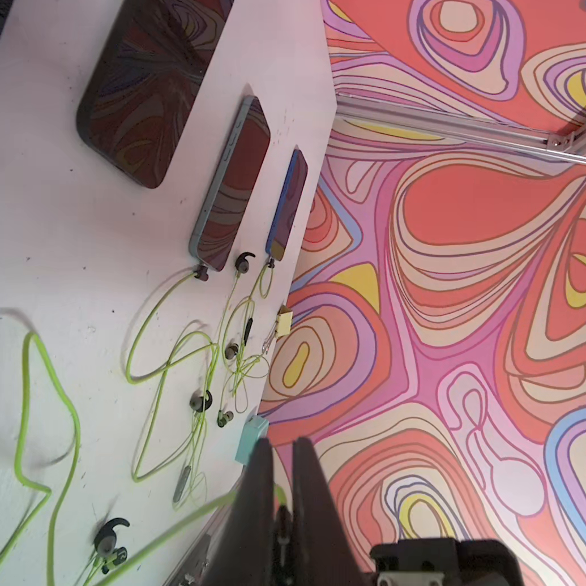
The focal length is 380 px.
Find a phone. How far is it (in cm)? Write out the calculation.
Location: (248, 137)
Edges: (204, 262), (261, 106)
Apparent size = √((261 - 204)² + (262 - 106)²) = 166 px
Physical size ≈ 14.9 cm
Depth = focal length · physical size / apparent size = 380 · 14.9 / 166 = 34.1 cm
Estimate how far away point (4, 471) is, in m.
0.185
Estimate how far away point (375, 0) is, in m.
0.522
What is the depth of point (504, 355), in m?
0.698
